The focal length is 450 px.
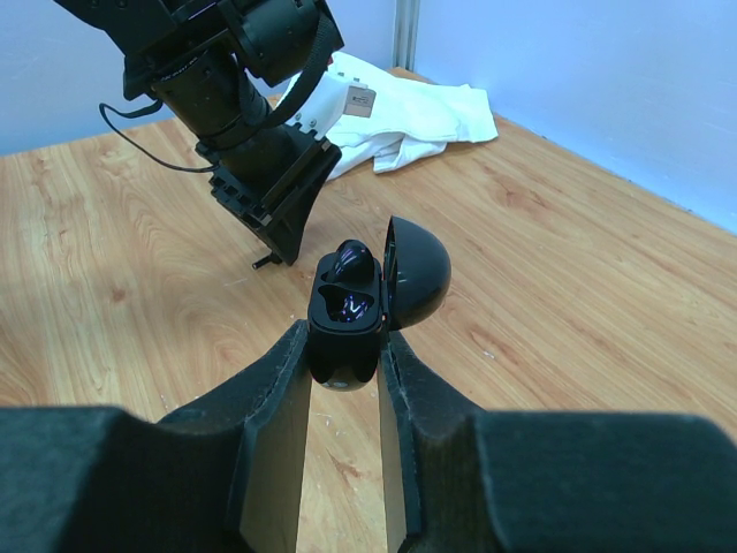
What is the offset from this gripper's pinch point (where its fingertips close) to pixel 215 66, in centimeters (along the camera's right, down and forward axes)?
(-8.7, -15.0, 13.0)

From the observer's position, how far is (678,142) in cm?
53.9

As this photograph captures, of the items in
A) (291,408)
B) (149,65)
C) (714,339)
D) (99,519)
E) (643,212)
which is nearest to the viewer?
(99,519)

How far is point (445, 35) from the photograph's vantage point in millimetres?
785

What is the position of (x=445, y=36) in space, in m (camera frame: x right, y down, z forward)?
(0.141, -0.418, 0.785)

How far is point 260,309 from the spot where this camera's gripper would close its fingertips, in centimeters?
26.4

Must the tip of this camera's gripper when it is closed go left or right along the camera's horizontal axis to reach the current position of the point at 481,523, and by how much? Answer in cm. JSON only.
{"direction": "right", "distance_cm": 1.6}

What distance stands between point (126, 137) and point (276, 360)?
63.5 cm

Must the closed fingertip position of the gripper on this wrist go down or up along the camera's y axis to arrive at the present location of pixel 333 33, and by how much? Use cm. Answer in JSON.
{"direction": "up", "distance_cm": 16.9}

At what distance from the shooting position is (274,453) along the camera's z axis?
80mm

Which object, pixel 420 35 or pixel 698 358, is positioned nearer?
pixel 698 358

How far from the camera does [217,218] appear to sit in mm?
494

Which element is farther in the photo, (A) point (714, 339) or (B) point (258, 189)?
(A) point (714, 339)

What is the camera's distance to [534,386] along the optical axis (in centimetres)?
34.7

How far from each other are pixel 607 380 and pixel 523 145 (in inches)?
15.45

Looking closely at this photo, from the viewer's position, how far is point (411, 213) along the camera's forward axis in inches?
20.05

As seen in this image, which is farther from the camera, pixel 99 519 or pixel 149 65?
pixel 149 65

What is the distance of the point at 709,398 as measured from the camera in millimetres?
343

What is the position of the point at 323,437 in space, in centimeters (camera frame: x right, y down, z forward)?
(-2.9, 11.4, 31.2)

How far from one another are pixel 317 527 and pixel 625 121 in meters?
0.599

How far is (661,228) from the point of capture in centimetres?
50.2

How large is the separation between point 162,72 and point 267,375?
25.0 centimetres

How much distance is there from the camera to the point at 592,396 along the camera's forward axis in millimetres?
341

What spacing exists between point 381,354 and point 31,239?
49.5 cm

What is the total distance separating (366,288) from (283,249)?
0.972 feet

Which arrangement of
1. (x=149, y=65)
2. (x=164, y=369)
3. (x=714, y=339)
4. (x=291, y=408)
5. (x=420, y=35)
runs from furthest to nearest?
(x=420, y=35) > (x=714, y=339) > (x=164, y=369) > (x=149, y=65) > (x=291, y=408)

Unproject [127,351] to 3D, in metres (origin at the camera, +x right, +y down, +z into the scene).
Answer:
(-0.193, 0.064, 0.361)
